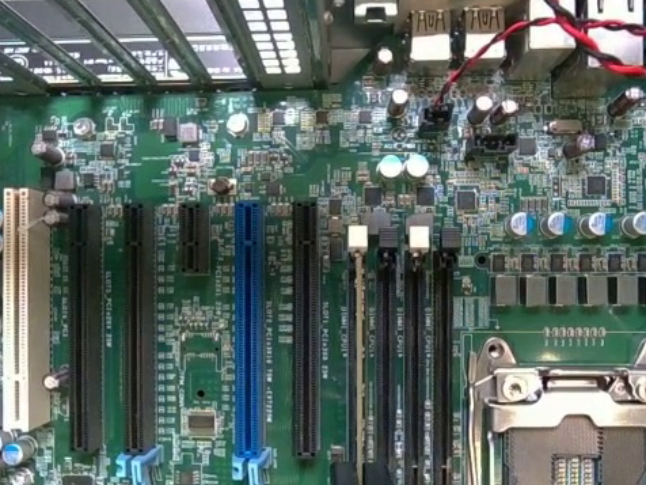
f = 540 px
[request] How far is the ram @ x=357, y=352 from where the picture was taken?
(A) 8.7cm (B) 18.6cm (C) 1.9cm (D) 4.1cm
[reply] B
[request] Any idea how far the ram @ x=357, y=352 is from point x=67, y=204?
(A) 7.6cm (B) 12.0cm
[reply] B
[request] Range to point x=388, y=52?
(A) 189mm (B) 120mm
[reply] A
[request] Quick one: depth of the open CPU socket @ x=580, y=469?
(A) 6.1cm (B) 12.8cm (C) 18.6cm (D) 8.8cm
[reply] C
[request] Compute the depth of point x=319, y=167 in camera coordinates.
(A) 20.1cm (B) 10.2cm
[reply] A
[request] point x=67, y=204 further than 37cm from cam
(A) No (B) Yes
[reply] A
